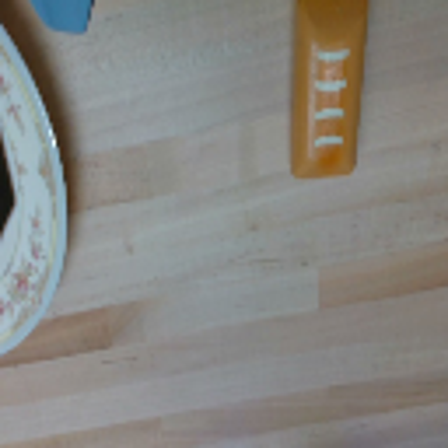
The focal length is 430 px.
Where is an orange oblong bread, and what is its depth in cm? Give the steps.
Location: (330, 36)
Edges: (297, 87), (360, 90)
Size in pixels = sqrt((360 - 297)^2 + (90 - 87)^2) = 63 px
True size: about 4.3 cm
Distance from the camera = focal length * true size / size in pixels = 430 * 4.3 / 63 = 29.3 cm
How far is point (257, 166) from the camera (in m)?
0.348
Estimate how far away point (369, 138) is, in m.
0.341
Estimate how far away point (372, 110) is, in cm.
33.3
